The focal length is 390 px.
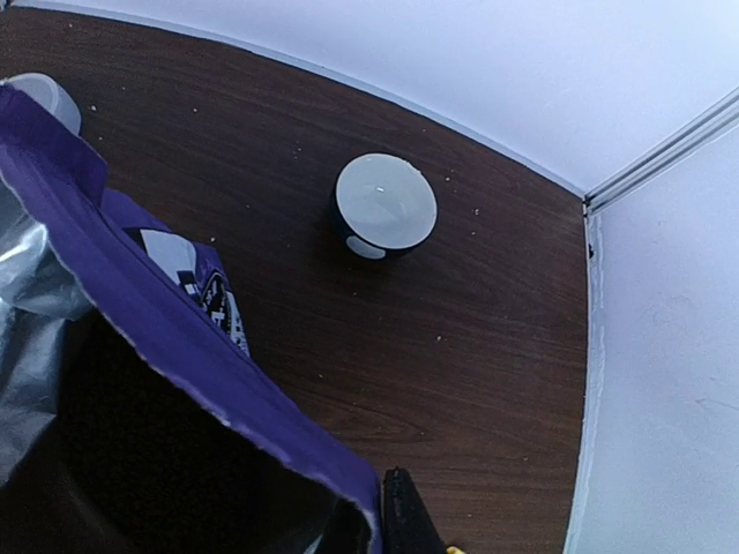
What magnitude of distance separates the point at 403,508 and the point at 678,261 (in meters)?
0.582

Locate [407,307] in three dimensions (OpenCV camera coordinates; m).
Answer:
(0.035, 0.037, 0.429)

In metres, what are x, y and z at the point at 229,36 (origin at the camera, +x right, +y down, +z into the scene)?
(-0.218, -0.355, 0.483)

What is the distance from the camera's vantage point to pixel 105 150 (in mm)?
365

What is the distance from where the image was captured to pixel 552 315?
1.649 feet

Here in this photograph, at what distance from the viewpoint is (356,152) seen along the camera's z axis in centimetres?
47.8

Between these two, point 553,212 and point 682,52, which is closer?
point 682,52

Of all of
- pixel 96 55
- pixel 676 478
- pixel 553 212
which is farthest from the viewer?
pixel 553 212

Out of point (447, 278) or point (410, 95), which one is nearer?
point (447, 278)

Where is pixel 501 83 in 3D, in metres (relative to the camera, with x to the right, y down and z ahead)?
(0.179, -0.270, 0.492)

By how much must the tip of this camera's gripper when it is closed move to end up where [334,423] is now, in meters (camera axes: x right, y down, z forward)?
(-0.042, 0.090, 0.269)

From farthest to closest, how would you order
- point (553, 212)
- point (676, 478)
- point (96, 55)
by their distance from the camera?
point (553, 212) → point (96, 55) → point (676, 478)

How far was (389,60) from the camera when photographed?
19.54 inches

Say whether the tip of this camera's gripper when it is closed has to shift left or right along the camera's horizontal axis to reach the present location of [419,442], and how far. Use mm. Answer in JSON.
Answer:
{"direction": "right", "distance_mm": 45}

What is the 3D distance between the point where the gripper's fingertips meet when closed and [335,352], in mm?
298

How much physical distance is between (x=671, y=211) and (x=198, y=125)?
0.680m

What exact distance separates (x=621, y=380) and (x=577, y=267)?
0.188 m

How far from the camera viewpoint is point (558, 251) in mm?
548

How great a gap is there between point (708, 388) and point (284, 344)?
0.507 m

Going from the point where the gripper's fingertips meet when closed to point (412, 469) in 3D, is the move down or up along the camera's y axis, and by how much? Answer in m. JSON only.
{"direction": "down", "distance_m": 0.147}

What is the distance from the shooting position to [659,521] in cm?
33.3

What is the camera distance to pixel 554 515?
403 mm

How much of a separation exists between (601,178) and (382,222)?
459 millimetres

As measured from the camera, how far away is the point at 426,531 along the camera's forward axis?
0.203 ft

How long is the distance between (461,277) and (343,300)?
0.152 m

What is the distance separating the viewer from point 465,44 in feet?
1.467

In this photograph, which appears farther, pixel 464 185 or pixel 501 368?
pixel 464 185
